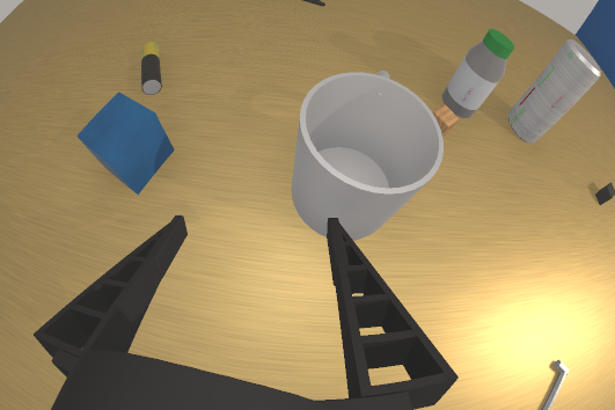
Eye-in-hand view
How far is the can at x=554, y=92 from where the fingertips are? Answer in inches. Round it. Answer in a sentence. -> The gap between the jaw tips and the can at x=554, y=92 is about 12 in.
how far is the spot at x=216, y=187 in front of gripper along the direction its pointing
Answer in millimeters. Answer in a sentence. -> The gripper's remaining advance to be level with the spot at x=216, y=187 is 72 mm.
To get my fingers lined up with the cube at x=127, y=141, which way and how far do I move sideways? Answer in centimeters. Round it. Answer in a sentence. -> The left/right gap between the gripper fingers and the cube at x=127, y=141 measures 9 cm to the left.
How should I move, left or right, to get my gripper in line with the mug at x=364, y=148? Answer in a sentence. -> For alignment with the mug at x=364, y=148, the direction of travel is right.
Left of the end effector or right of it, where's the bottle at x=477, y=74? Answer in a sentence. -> Relative to the end effector, the bottle at x=477, y=74 falls on the right.
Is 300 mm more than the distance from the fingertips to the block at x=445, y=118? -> Yes.
